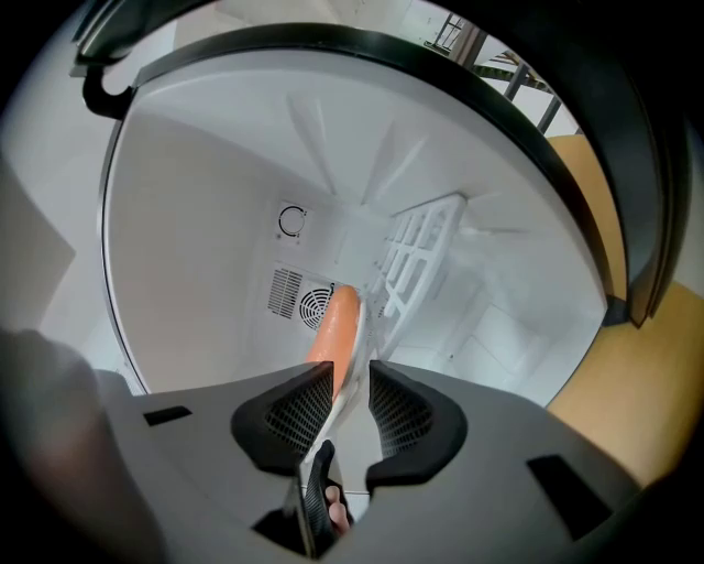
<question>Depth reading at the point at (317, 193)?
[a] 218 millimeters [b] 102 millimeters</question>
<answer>[a] 218 millimeters</answer>
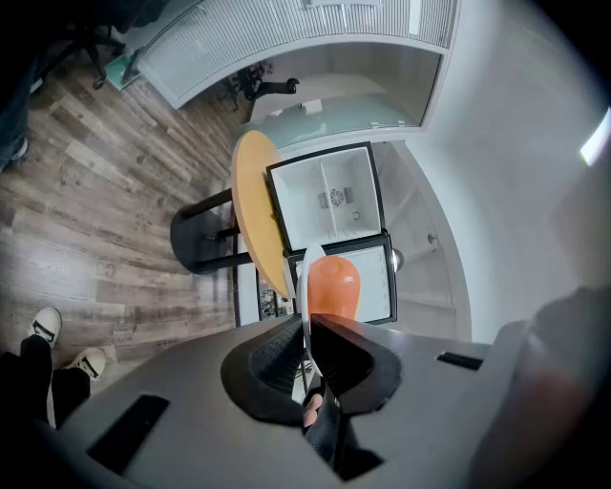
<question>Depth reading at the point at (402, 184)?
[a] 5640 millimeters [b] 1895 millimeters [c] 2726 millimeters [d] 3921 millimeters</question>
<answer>[c] 2726 millimeters</answer>
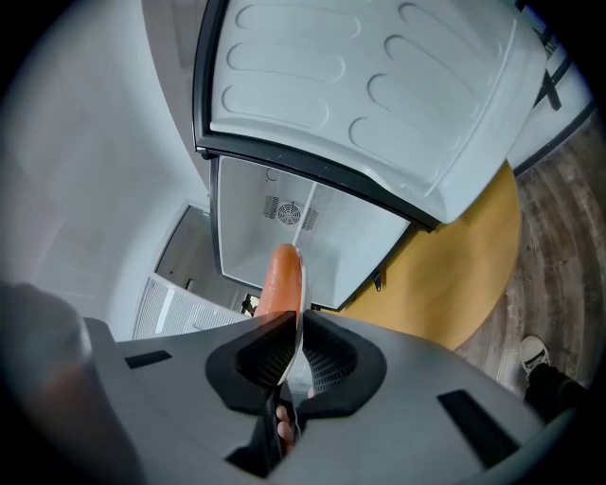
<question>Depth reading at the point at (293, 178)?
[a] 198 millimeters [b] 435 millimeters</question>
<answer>[b] 435 millimeters</answer>
